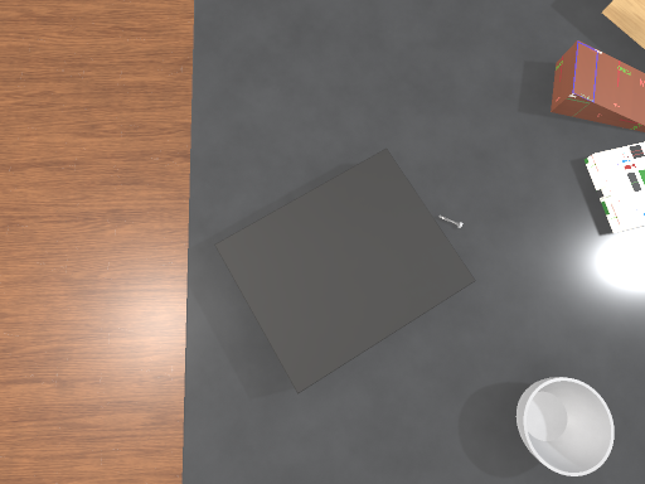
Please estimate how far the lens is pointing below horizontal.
78 deg
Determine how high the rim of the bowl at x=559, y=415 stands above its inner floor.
4.0 cm
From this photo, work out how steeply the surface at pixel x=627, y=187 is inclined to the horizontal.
0 deg
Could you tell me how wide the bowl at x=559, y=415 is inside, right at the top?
8.3 cm
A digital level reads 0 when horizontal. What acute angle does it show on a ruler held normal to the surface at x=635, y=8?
0 deg
